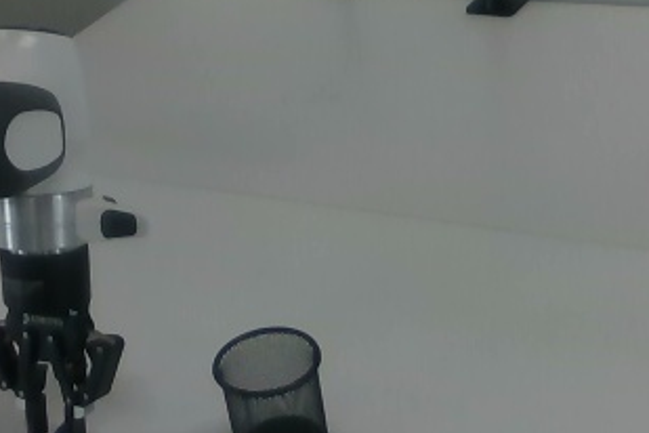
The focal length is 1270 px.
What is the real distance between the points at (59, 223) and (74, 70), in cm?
12.6
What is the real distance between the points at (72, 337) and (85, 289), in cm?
4.3
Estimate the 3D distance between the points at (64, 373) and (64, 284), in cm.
8.0
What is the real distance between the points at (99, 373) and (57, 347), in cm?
4.3
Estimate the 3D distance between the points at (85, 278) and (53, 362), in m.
0.08
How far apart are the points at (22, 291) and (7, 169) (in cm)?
14.4
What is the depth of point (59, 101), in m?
1.03
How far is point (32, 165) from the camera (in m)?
0.98
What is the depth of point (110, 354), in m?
1.08
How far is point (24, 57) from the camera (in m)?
1.00
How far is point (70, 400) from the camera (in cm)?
110.2
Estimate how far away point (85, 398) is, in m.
1.09
